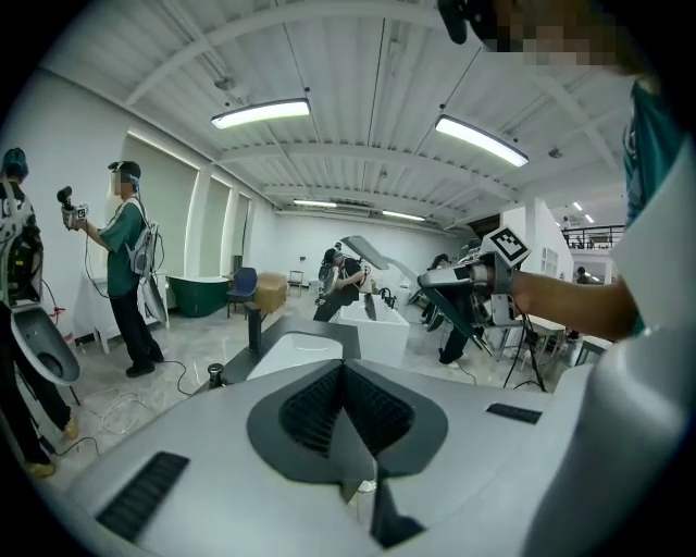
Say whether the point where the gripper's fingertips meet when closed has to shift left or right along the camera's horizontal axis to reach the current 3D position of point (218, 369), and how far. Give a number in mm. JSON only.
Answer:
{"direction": "left", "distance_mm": 286}

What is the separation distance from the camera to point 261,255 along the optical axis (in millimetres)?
4766

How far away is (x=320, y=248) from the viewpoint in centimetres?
476.8

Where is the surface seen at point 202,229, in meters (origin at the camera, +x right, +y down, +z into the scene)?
(-2.885, -1.011, 2.610)

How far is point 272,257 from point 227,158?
3062 mm

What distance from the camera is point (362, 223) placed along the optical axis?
461.3 cm

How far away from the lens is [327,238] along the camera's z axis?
4719 mm

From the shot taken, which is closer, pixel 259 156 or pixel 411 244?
pixel 259 156

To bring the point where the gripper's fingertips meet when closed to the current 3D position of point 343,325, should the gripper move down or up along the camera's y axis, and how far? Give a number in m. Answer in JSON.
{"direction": "down", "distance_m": 0.238}

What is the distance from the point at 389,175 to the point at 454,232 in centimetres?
302.1

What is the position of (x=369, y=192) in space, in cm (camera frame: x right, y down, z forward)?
(58.1, -221.2, 385.7)

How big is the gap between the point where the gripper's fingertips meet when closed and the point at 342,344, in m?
0.713

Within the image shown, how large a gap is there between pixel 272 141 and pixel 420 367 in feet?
13.329

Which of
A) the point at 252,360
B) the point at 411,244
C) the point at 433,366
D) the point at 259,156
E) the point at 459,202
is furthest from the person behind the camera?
the point at 411,244

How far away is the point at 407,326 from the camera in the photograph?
1.698 m

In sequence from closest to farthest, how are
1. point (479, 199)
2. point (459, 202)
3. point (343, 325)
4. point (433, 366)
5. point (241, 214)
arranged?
point (343, 325) → point (433, 366) → point (479, 199) → point (459, 202) → point (241, 214)

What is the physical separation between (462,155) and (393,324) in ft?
8.769

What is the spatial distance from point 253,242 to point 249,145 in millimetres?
2776

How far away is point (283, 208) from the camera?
15.528 ft

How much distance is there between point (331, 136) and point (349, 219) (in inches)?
104.21

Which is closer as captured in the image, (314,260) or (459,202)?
(459,202)

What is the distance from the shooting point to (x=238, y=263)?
4155mm

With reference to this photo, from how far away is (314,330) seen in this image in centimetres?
89.1

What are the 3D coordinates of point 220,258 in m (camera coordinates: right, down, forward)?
(-2.960, -0.488, 3.295)

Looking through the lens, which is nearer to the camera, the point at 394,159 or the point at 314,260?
the point at 394,159

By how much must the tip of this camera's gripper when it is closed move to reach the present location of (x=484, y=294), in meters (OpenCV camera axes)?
(0.211, -0.029, 0.105)

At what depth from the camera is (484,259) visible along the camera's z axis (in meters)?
0.215
